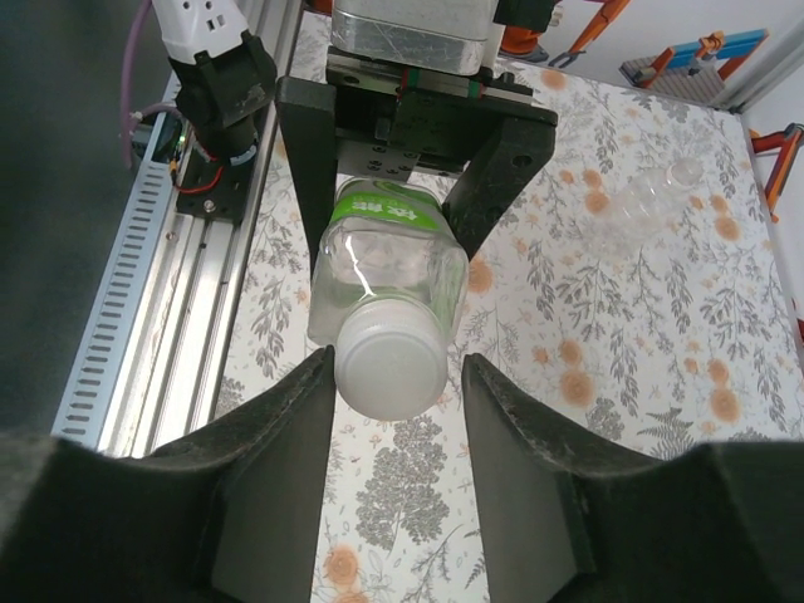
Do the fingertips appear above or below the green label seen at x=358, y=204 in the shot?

below

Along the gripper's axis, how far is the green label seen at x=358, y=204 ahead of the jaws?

2.8 inches

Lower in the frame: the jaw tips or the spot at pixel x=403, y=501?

the spot at pixel x=403, y=501

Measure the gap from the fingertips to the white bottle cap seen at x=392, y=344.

0.5 inches

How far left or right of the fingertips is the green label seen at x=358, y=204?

left 0.7 inches

